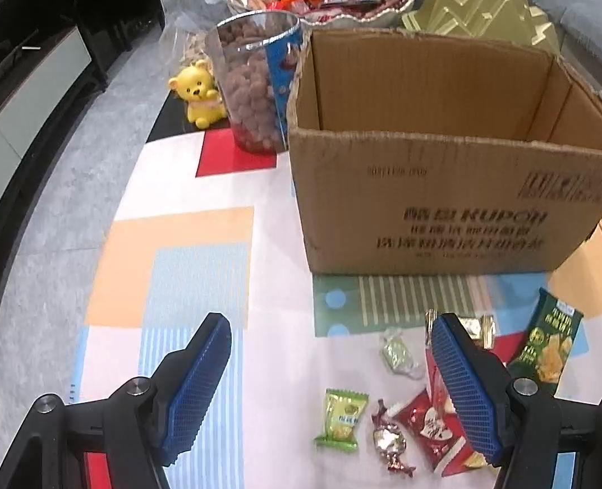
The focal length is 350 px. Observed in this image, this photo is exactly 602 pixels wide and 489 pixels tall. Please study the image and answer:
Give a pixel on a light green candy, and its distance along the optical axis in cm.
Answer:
[342, 417], 22.2 cm

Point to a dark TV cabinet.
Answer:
(19, 78)

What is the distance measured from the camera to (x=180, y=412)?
0.075 m

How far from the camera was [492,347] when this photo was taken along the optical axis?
0.234m

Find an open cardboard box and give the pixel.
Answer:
(452,161)

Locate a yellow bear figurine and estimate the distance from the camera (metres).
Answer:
(198, 90), 0.386 metres

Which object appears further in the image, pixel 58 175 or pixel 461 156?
pixel 58 175

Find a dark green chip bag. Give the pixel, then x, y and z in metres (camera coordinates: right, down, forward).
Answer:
(547,341), at (0.200, 0.084, 0.223)

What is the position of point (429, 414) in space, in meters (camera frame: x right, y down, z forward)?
(0.087, 0.120, 0.207)

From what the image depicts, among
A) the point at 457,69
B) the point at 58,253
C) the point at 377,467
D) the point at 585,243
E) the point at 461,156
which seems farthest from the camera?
the point at 58,253

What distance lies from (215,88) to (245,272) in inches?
9.81

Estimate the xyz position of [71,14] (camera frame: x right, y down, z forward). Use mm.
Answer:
(-1107, -1035, 1069)

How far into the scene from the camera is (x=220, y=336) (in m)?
0.111

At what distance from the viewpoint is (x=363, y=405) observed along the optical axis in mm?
228

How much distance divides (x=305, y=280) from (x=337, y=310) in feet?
0.130

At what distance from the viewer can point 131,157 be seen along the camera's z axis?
1.067 meters

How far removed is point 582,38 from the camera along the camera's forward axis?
70.7 centimetres

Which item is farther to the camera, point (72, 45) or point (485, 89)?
point (72, 45)

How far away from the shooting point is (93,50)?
122.3 cm

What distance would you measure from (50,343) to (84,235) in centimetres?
34.4

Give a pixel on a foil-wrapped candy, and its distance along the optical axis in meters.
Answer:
(391, 442), 0.203 meters

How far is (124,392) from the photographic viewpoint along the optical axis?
0.074m

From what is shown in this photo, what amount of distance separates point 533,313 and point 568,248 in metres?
0.065
